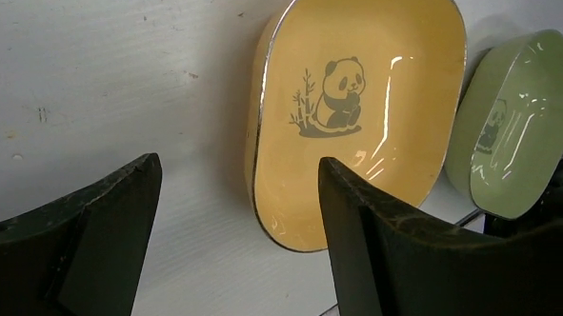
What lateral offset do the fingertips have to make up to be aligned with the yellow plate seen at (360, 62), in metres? right 0.071 m
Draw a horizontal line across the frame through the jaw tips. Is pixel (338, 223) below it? yes
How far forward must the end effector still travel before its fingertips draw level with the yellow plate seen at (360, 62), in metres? ~0.090 m
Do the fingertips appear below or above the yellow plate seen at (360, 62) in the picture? below
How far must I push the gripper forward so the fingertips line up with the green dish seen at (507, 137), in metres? ~0.123 m
